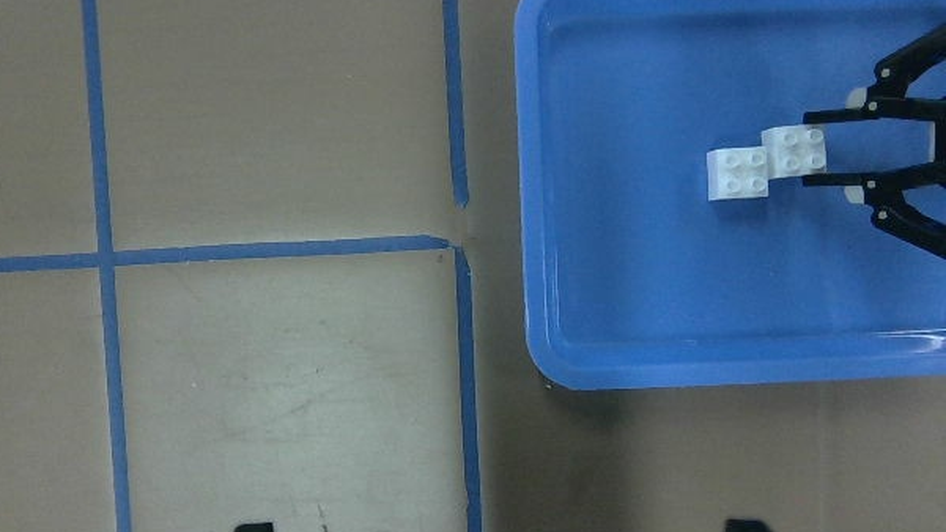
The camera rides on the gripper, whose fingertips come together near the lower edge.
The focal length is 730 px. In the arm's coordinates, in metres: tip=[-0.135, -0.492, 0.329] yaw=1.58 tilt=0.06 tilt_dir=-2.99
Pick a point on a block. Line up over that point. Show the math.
Block: at (737, 170)
Spot straight below the gripper: (470, 330)
Gap right in the picture ≈ 0.172 m
Gap up in the picture ≈ 0.103 m
Picture right, in the arm's axes = (cos(yaw), sin(yaw)) = (cos(1.58), sin(1.58)) = (-0.009, 1.000)
Picture up, in the arm's axes = (-sin(yaw), cos(yaw)) = (-1.000, -0.009)
Move = gap right × picture right + gap up × picture up = 0.172 × (-0.009, 1.000) + 0.103 × (-1.000, -0.009) = (-0.105, 0.171) m
Goal = tip + move = (-0.135, -0.492) + (-0.105, 0.171) = (-0.240, -0.321) m
Distance to move = √((-0.105)² + 0.171²) = 0.201 m
Lined up already (within 0.02 m)? 0.201 ≥ 0.02, so no
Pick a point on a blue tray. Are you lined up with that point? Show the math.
Blue tray: at (654, 63)
Spot straight below the gripper: (470, 330)
Gap right in the picture ≈ 0.125 m
Gap up in the picture ≈ 0.177 m
Picture right, in the arm's axes = (cos(yaw), sin(yaw)) = (cos(1.58), sin(1.58)) = (-0.009, 1.000)
Picture up, in the arm's axes = (-sin(yaw), cos(yaw)) = (-1.000, -0.009)
Move = gap right × picture right + gap up × picture up = 0.125 × (-0.009, 1.000) + 0.177 × (-1.000, -0.009) = (-0.178, 0.123) m
Goal = tip + move = (-0.135, -0.492) + (-0.178, 0.123) = (-0.313, -0.369) m
Distance to move = √((-0.178)² + 0.123²) = 0.216 m
Lined up (within 0.02 m)? 0.216 ≥ 0.02, so no
